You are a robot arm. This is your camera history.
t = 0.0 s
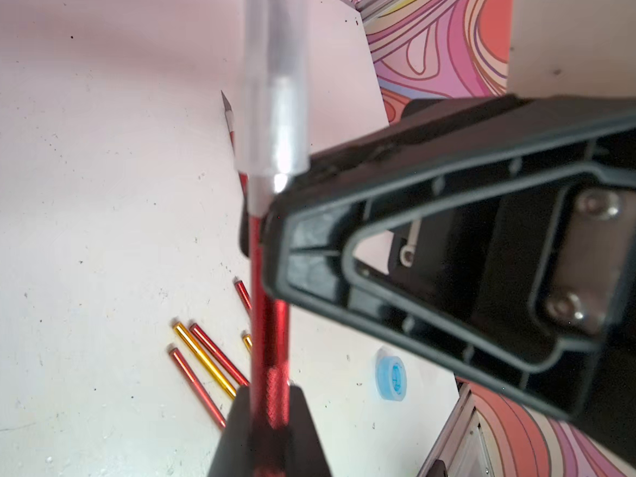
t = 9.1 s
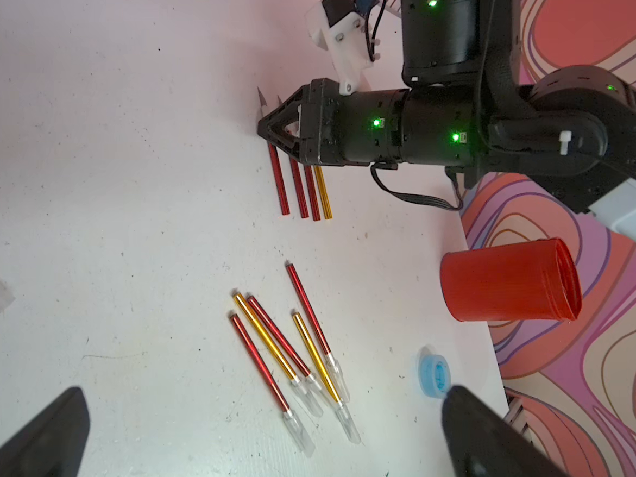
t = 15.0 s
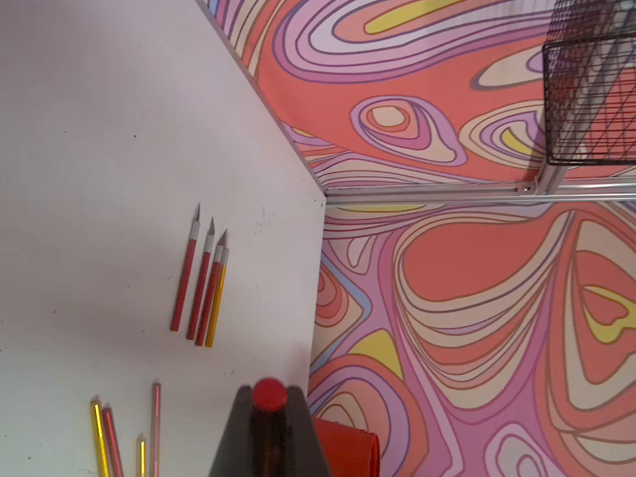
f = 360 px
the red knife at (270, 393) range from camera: 88 mm
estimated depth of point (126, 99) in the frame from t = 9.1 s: 271 mm
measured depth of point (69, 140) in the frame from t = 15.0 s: 256 mm
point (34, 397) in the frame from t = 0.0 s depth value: 195 mm
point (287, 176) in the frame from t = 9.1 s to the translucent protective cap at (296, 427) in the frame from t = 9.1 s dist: 229 mm
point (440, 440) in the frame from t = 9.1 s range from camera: 529 mm
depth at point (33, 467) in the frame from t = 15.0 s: 244 mm
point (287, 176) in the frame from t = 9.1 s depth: 399 mm
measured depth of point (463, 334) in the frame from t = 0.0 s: 83 mm
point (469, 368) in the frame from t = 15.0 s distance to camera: 759 mm
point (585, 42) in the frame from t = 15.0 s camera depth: 446 mm
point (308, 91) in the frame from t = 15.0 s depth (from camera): 604 mm
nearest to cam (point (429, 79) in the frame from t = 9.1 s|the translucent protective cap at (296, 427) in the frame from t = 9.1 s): point (429, 79) in the frame from t = 9.1 s
